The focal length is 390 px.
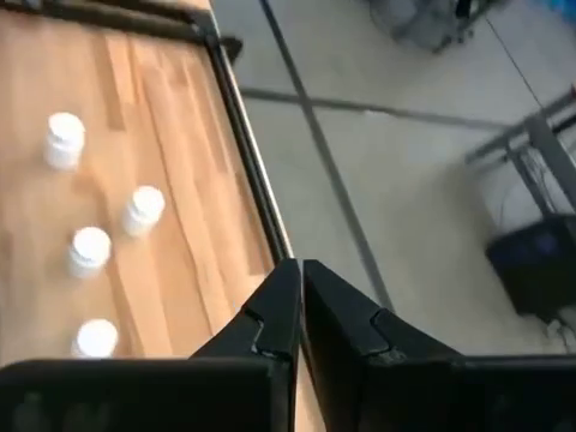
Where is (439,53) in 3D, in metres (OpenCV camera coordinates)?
(1.391, -1.494, 3.627)

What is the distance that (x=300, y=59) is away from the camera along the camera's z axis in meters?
2.417

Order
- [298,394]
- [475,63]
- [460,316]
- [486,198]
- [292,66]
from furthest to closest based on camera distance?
[475,63]
[486,198]
[292,66]
[460,316]
[298,394]

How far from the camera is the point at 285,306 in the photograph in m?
0.076

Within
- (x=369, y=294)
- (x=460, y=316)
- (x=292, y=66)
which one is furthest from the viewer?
(x=292, y=66)

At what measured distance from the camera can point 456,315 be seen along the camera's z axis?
2.189 meters

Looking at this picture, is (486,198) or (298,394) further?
(486,198)

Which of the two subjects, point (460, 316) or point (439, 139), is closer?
point (460, 316)

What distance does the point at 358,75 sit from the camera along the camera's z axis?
270.7 centimetres

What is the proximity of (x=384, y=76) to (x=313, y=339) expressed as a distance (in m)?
3.080

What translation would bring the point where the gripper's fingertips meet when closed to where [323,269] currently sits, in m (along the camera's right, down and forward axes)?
(0.003, -0.005, -0.011)

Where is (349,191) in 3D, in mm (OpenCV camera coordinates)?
(333, -134, 2145)

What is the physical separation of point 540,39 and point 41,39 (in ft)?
20.922

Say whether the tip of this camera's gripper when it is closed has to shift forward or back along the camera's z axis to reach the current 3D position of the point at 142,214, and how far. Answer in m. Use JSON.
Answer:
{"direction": "forward", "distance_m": 0.350}

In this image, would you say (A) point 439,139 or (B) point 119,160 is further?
(A) point 439,139

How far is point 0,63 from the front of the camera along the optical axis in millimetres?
503

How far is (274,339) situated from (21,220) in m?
0.487

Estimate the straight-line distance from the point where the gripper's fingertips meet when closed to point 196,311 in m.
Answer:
0.430

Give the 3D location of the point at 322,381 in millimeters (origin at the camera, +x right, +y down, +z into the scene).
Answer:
(7, 35, 84)

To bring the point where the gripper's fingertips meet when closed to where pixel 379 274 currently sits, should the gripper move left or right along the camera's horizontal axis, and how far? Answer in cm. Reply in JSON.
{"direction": "right", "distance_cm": 45.5}

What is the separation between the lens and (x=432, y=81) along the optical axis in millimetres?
3303

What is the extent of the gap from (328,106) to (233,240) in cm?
193.9

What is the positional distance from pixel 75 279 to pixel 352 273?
1.568 m

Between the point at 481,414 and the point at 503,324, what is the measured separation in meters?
2.733

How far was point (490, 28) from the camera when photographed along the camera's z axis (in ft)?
15.595

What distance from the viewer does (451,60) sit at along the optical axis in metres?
3.712

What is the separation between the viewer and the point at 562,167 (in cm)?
248.0
